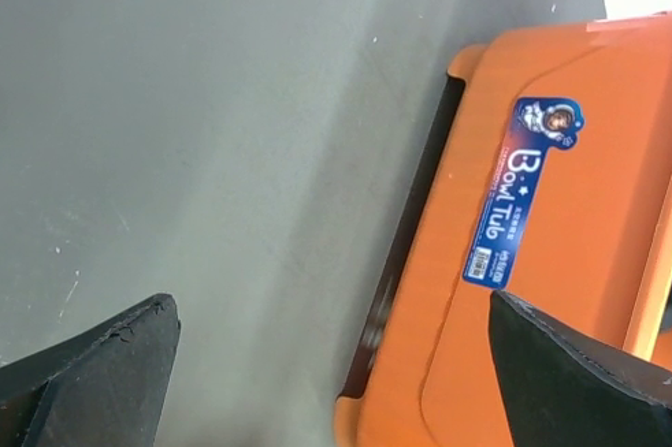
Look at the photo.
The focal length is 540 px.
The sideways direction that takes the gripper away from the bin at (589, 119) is left.
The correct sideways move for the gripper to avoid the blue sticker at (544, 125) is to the left.
